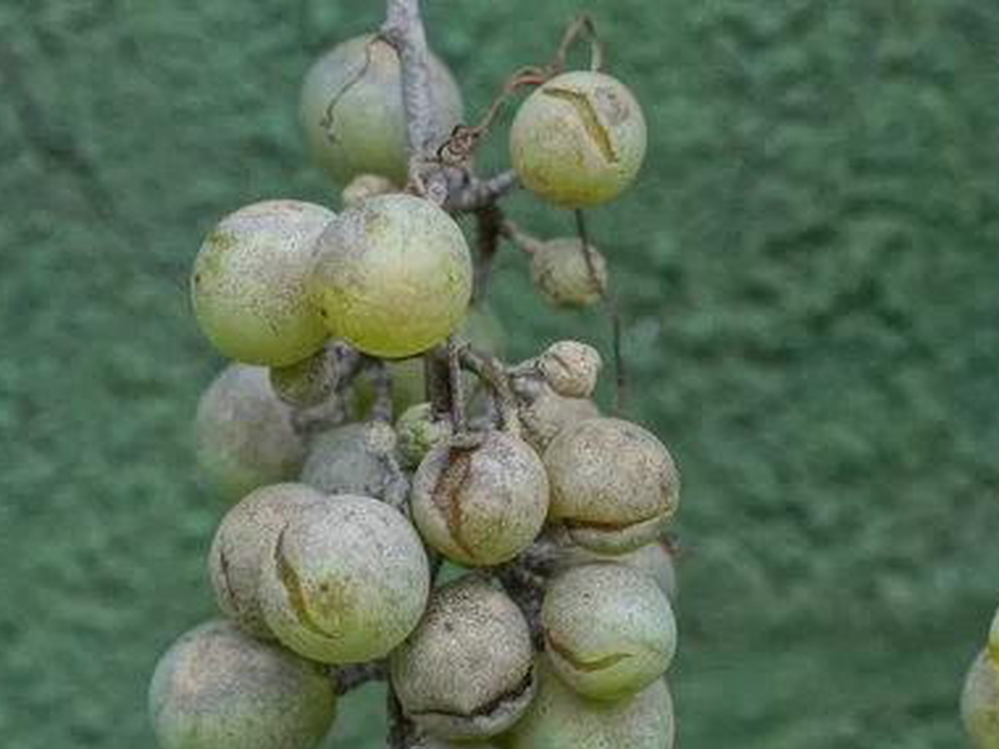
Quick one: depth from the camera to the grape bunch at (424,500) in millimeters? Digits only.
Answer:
268
